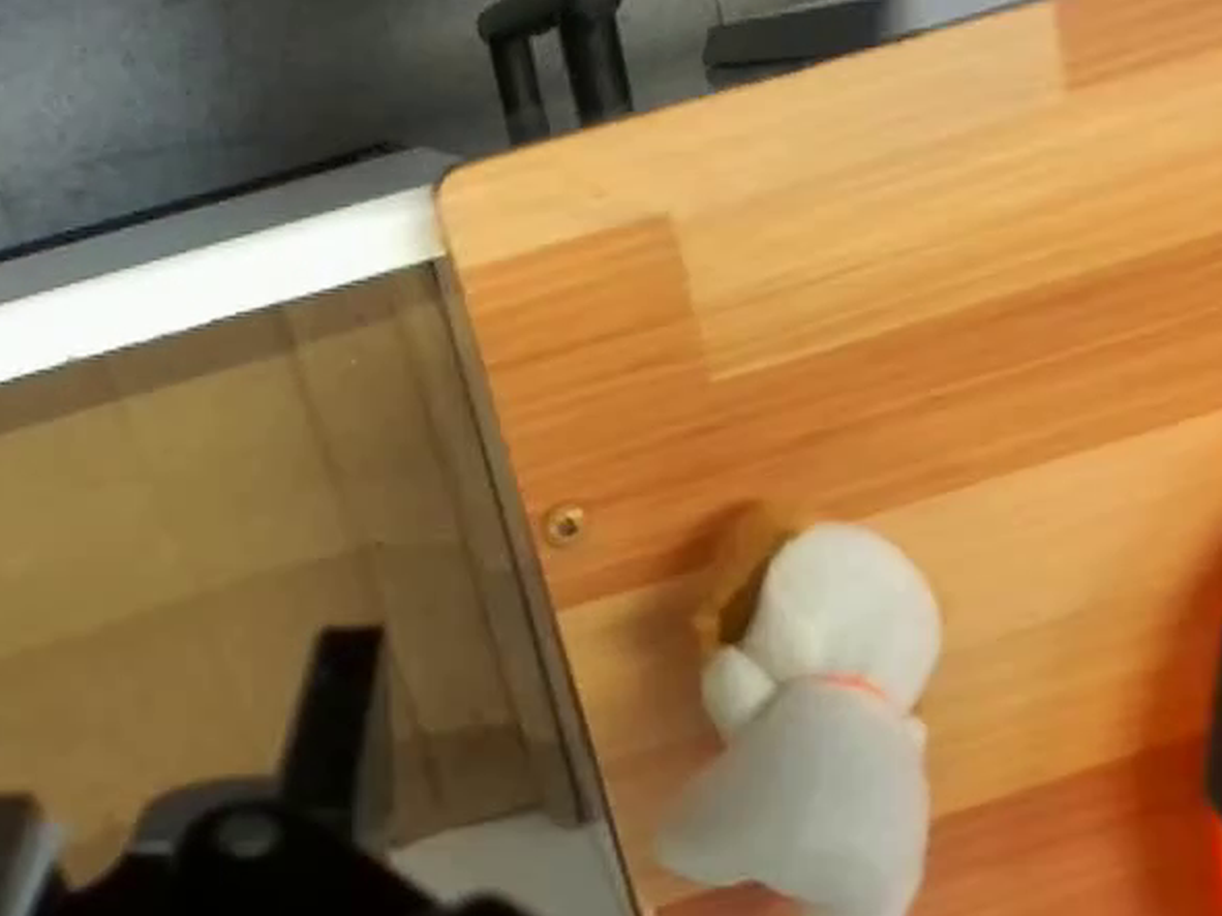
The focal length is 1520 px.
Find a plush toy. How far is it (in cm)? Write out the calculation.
Location: (803, 811)
Endpoints: (783, 891), (854, 526)
Apparent size = √((854 − 783)² + (891 − 526)²) = 372 px
True size ≈ 5.8 cm
Depth = focal length × true size ÷ apparent size = 1520 × 5.8 ÷ 372 = 23.7 cm
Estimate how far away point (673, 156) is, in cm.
24.8
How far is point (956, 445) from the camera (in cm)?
26.5
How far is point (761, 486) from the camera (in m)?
0.263
